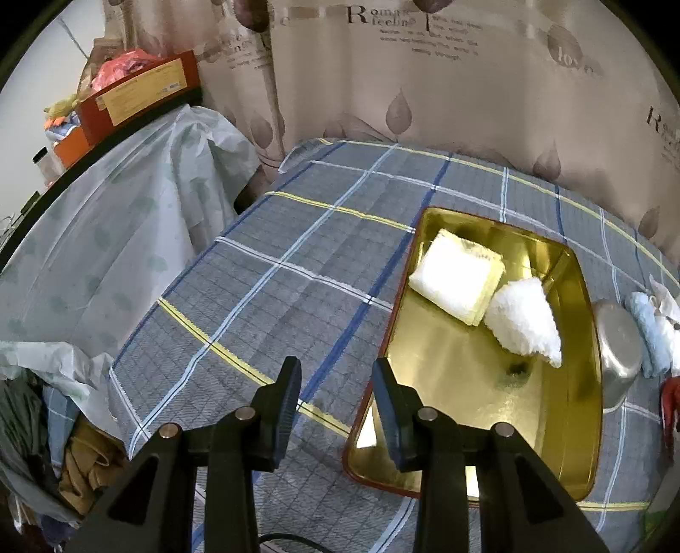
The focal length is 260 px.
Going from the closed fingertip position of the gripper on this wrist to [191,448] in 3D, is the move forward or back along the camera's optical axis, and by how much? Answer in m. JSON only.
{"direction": "back", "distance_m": 0.067}

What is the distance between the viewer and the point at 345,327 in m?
0.217

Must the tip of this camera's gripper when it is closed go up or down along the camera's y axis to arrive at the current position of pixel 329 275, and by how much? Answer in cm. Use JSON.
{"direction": "up", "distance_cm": 5.2}

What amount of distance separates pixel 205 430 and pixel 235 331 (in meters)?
0.160

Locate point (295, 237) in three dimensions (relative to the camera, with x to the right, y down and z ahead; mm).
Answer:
(-46, -64, 294)

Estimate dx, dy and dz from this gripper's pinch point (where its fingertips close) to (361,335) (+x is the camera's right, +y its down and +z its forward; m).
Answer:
(0.021, 0.000, 0.081)

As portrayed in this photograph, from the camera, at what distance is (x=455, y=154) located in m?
0.388

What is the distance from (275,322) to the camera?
22.6 centimetres

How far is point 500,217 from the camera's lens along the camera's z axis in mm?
283

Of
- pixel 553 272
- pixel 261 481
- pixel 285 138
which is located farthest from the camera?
pixel 285 138

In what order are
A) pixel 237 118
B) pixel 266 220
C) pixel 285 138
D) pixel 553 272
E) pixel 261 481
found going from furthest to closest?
pixel 237 118 > pixel 285 138 > pixel 266 220 > pixel 553 272 > pixel 261 481

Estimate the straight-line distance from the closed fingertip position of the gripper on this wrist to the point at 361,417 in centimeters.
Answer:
3.5

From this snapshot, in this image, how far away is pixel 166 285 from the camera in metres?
0.597

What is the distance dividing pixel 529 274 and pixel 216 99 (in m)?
0.805

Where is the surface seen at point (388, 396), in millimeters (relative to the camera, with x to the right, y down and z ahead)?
(19, 38, 88)

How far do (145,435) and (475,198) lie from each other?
0.474 metres

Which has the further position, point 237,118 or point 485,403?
point 237,118

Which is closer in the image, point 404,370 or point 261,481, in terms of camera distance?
point 261,481

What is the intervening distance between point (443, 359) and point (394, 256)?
11.8cm

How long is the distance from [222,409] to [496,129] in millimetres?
528

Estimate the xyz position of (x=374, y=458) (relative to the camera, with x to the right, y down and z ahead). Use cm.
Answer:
(2.6, 11.2, 15.0)

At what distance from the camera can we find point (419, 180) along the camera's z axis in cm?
34.5

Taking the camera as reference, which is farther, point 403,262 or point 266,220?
point 266,220

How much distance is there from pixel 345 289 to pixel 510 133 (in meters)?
0.387

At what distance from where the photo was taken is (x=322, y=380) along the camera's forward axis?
0.190 m

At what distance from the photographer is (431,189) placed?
0.329 m

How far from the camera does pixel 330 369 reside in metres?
0.195
